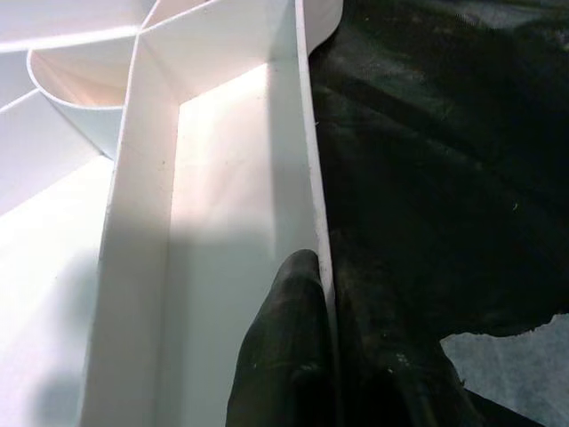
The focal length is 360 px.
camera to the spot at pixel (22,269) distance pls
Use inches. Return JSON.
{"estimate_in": 7.1}
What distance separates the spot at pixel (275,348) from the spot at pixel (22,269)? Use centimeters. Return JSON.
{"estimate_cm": 17.8}
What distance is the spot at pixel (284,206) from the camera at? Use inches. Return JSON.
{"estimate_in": 5.8}
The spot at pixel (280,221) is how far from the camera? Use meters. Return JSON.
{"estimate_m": 0.144}
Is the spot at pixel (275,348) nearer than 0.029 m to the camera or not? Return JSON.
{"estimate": false}
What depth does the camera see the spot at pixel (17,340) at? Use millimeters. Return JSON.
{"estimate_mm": 155}
